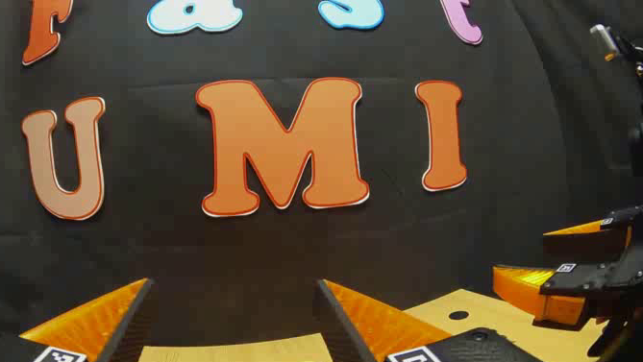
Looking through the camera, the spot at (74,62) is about 50 centimetres away.
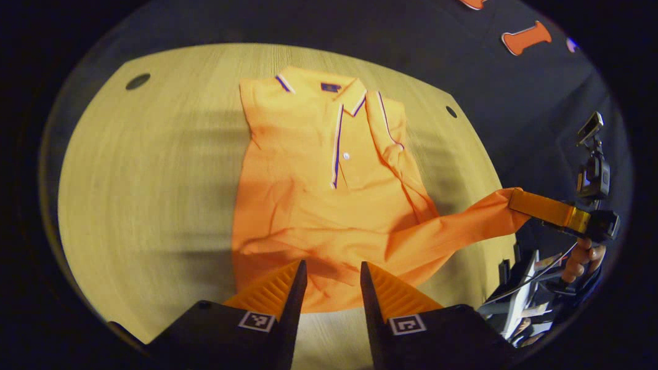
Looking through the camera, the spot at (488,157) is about 52 centimetres away.
